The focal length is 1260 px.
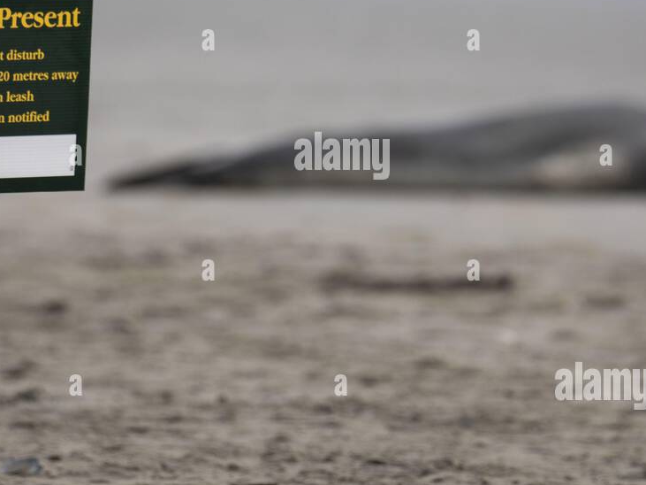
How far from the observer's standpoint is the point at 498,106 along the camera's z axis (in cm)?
3073

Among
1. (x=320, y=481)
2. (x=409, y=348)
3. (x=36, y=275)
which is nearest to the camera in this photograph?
(x=320, y=481)

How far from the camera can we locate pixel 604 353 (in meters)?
9.27

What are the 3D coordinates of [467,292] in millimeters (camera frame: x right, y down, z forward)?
(1261, 437, 11067)

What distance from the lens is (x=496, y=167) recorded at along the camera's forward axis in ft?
54.7

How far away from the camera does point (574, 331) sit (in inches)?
390

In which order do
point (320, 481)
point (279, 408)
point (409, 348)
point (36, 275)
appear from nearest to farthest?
point (320, 481)
point (279, 408)
point (409, 348)
point (36, 275)

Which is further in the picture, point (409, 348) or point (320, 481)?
point (409, 348)

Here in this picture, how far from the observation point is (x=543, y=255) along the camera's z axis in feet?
41.8

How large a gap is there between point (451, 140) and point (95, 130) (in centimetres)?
817

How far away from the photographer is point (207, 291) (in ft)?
35.9

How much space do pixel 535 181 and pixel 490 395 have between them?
858 cm

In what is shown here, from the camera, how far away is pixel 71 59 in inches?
236

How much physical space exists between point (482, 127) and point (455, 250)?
4.73 meters

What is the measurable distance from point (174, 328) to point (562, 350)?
294 centimetres

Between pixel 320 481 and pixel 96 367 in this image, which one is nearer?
pixel 320 481

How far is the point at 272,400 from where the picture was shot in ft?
26.5

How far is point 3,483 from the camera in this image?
20.9ft

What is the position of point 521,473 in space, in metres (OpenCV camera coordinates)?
(1.07, 1.24, 6.82)

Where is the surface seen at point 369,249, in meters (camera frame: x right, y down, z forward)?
(0.48, 0.07, 12.85)

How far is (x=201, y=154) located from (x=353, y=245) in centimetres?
590

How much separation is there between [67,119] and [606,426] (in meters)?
3.82
